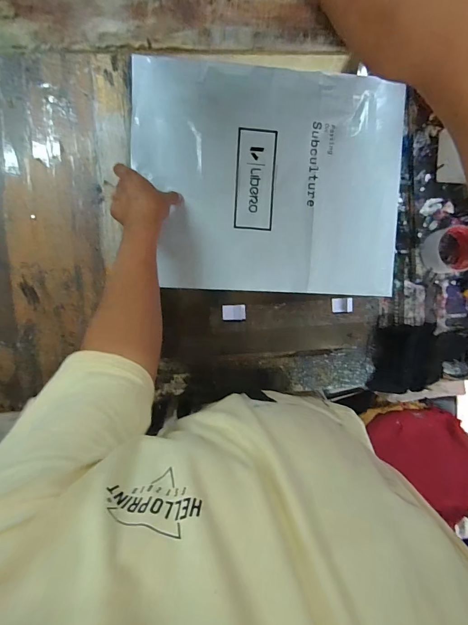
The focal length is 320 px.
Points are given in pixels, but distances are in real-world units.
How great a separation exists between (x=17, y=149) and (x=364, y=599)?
2.461 feet

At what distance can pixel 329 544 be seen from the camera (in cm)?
22.2

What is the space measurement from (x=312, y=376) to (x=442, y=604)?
0.459m

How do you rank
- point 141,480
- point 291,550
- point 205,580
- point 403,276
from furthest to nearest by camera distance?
point 403,276 > point 141,480 > point 291,550 > point 205,580

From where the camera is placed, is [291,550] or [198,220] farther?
[198,220]

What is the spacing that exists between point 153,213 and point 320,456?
393mm

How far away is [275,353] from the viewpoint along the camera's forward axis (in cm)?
63.1

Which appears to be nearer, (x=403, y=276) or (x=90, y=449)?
(x=90, y=449)

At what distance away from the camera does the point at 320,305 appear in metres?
0.631

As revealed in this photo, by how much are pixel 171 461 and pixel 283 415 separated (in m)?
0.174

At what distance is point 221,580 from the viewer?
18.8cm

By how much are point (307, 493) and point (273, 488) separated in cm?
2.9

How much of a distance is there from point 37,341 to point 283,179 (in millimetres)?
545

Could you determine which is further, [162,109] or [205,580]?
[162,109]

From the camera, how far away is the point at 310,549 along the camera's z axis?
0.217 metres

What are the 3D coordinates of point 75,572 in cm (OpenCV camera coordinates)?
(-8.8, 14.4, 17.9)

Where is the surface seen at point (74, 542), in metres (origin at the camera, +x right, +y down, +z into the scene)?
(-0.095, 0.136, 0.193)

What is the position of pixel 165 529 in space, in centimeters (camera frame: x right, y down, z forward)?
(-4.5, 14.1, 21.1)

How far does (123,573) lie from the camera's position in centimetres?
18.4

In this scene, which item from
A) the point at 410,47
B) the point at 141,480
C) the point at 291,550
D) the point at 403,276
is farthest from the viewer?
the point at 403,276

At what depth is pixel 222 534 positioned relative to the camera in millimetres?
211

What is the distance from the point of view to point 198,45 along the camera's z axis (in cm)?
16.9

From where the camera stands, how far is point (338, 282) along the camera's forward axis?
2.044ft
